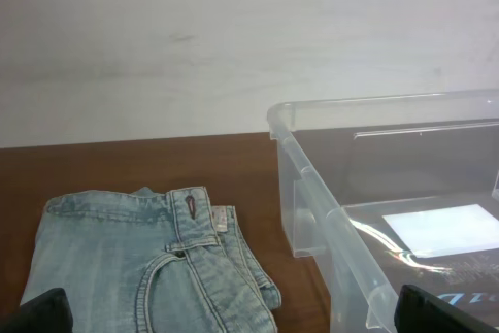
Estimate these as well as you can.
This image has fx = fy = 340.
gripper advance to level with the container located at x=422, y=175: 29.5 cm
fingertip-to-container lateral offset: right 22.3 cm
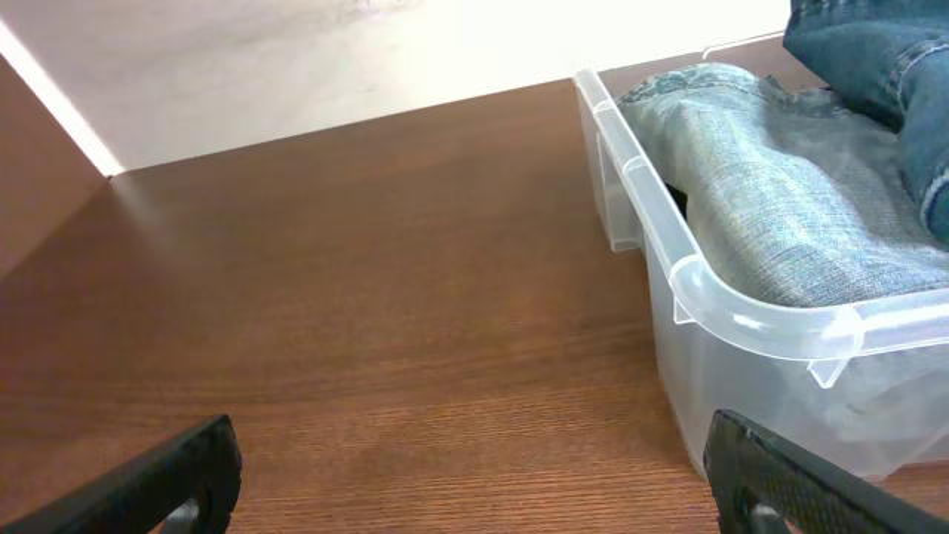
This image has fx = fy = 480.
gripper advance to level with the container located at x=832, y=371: 2.6 cm
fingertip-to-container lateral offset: right 9.1 cm
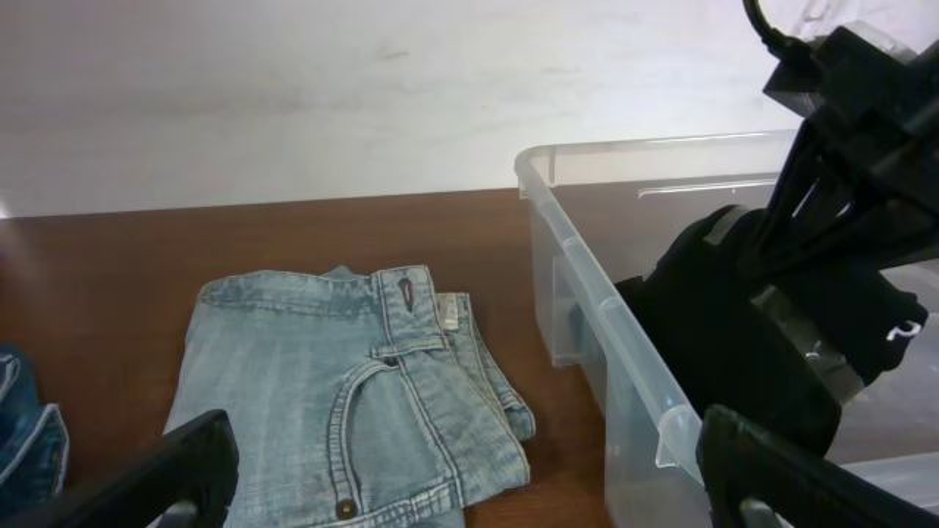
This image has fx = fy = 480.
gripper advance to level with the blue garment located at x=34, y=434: 11.6 cm
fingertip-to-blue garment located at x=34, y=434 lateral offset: left 23.4 cm
